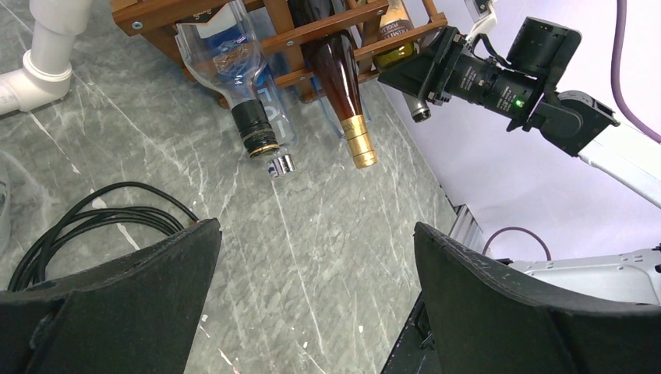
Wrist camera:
Question: If the wrist turned the camera away from the wine rack @ [145, 19], would it be turning right or left?
A) left
B) right
Answer: B) right

Question: To bring the wine rack @ [145, 19] to the middle of the view, should the image content be dragged left or right?
A) left
B) right
Answer: B) right

